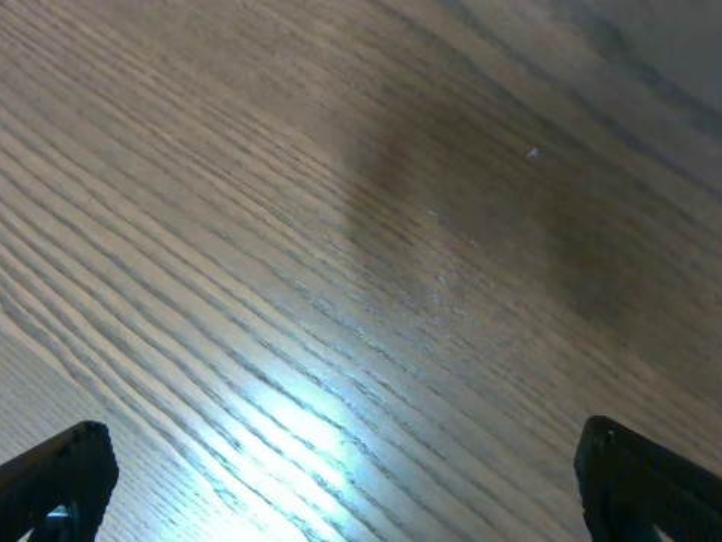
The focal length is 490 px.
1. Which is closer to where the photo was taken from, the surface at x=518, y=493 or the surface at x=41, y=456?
the surface at x=41, y=456
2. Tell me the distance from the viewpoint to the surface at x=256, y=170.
about 19.3 cm
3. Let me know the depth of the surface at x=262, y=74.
about 19.2 cm
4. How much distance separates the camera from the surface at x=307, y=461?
about 19.5 cm
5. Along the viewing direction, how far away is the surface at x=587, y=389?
about 18.2 cm
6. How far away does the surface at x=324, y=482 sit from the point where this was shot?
about 19.4 cm
